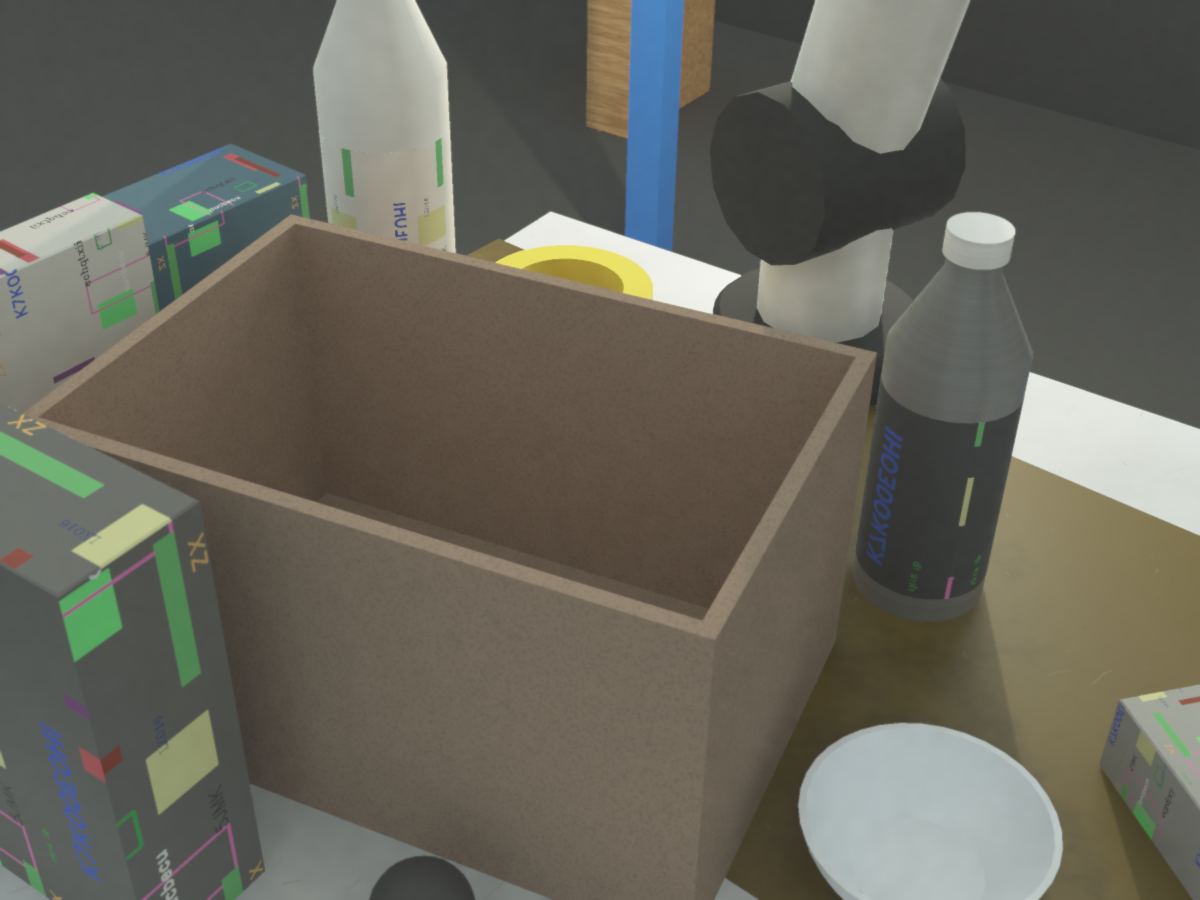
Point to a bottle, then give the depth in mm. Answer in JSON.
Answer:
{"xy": [944, 431], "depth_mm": 701}

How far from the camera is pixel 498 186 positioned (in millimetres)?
2801

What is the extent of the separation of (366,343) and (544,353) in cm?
10.3

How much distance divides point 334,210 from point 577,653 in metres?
0.442

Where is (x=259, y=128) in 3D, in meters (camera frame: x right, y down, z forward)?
(-0.673, -0.636, 2.993)

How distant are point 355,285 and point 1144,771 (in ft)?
1.412

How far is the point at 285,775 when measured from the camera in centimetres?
66.0

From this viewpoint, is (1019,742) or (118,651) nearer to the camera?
(118,651)

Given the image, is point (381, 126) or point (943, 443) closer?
point (943, 443)

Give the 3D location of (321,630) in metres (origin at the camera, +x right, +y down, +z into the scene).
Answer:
(-0.109, 0.071, 0.594)

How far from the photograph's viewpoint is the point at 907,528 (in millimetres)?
740

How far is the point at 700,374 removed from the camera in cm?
69.3

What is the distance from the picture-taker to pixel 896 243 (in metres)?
2.643

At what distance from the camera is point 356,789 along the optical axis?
0.643 metres

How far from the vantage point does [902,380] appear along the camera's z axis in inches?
27.65

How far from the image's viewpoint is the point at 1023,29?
121.17 inches

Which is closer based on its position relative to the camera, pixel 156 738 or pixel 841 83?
pixel 156 738

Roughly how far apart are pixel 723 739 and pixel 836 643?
0.676 ft
